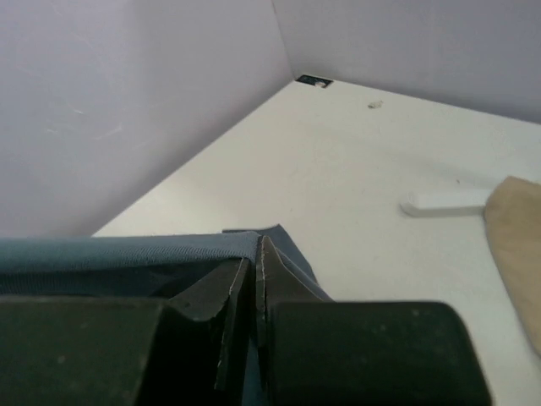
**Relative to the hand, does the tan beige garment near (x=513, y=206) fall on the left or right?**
From what I can see, right.

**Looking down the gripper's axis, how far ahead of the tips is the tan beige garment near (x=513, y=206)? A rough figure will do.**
It's 18 centimeters.

